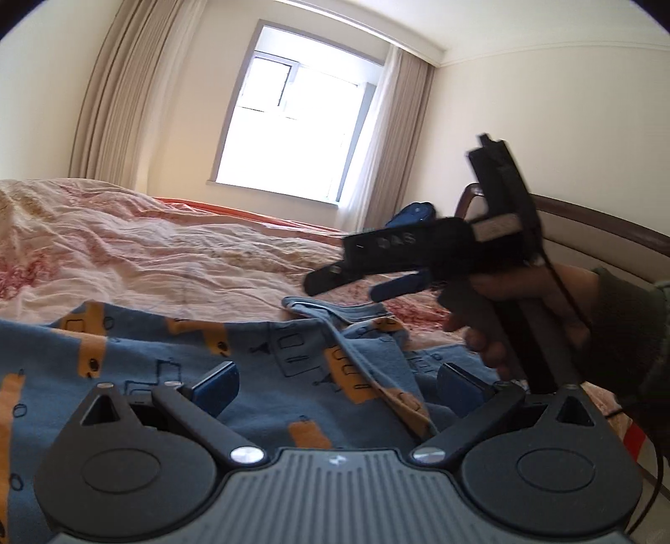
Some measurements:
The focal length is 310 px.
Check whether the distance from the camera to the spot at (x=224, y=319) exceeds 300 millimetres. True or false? False.
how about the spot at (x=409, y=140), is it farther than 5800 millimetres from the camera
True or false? False.
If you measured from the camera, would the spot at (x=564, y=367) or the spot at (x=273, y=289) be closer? That would be the spot at (x=564, y=367).
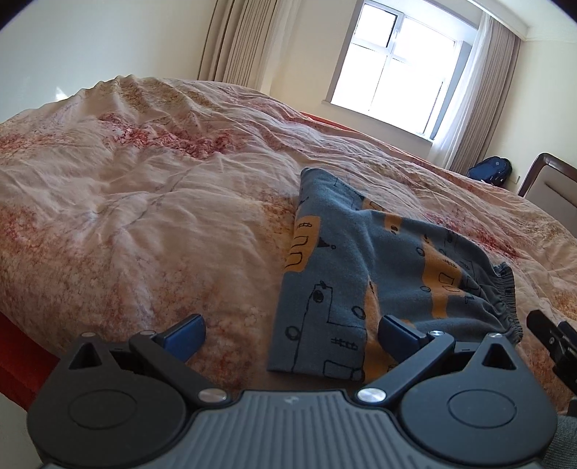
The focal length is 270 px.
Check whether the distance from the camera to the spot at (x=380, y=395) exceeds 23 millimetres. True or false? True.
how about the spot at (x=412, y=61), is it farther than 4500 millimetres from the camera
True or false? False.
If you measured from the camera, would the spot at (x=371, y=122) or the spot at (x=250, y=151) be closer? That would be the spot at (x=250, y=151).
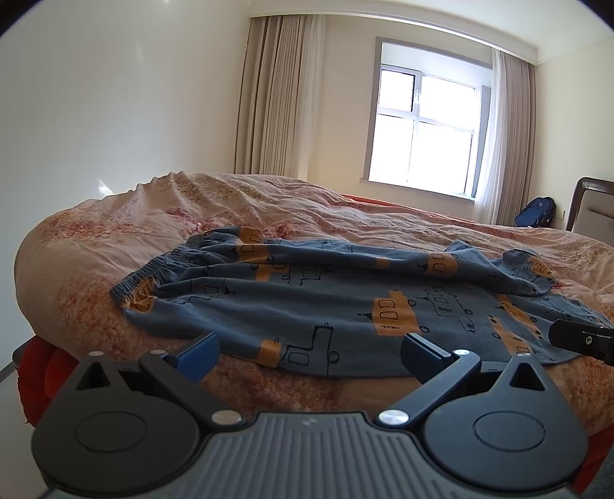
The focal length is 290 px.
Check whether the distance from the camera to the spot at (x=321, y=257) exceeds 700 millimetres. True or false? False.
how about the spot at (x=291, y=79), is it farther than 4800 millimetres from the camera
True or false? False.
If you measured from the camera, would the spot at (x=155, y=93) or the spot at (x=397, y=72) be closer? That would be the spot at (x=155, y=93).
